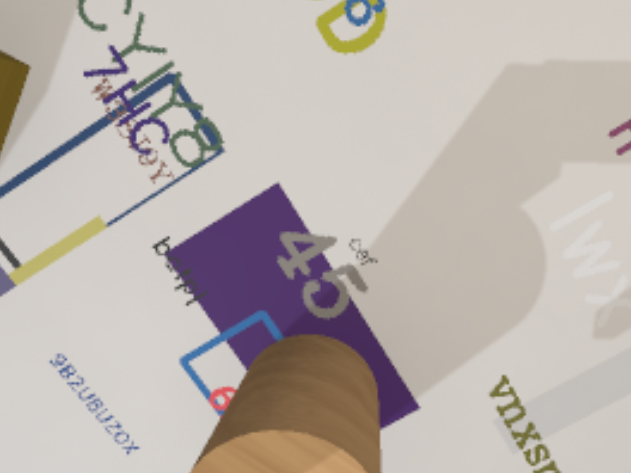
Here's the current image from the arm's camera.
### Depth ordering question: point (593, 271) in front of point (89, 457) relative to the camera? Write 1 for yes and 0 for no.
1

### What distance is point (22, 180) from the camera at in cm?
18.9

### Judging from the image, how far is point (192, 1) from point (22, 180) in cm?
8.0

